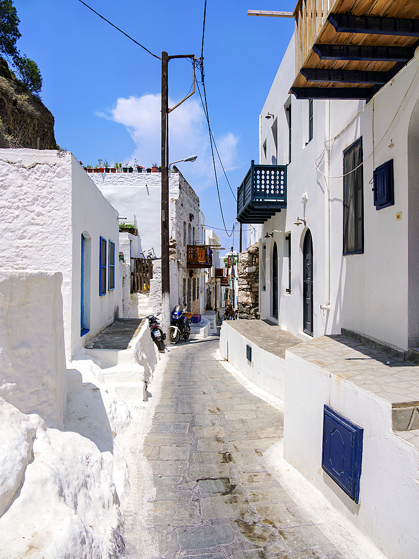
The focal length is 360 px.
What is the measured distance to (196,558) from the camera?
2729 mm

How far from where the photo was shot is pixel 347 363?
3861mm

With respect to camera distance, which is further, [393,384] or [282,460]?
[282,460]

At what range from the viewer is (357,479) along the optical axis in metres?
2.84

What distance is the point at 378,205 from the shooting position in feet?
14.8

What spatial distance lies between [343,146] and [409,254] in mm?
2738

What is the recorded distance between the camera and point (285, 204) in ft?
32.2

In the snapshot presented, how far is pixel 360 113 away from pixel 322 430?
4290mm

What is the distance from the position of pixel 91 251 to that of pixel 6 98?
12661mm

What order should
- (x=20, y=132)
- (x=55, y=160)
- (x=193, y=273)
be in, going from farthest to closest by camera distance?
(x=193, y=273) → (x=20, y=132) → (x=55, y=160)

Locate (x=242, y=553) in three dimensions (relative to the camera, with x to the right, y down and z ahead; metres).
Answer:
(0.25, 2.09, 2.79)

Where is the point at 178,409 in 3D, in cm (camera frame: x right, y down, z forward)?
(-51, 213, 598)

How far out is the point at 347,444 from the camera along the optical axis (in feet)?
9.72

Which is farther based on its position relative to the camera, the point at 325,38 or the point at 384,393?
the point at 325,38

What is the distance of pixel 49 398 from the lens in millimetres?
3453

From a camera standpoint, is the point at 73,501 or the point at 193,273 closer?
the point at 73,501

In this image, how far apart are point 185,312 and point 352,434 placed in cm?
1420

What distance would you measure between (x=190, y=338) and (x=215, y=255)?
2517 cm

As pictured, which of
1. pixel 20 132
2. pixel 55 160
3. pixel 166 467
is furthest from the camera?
pixel 20 132

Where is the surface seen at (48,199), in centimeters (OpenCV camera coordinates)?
(-254, -126, 574)

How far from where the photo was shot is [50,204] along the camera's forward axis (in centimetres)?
575

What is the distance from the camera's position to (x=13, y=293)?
3113 millimetres

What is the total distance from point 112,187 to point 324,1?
57.0ft
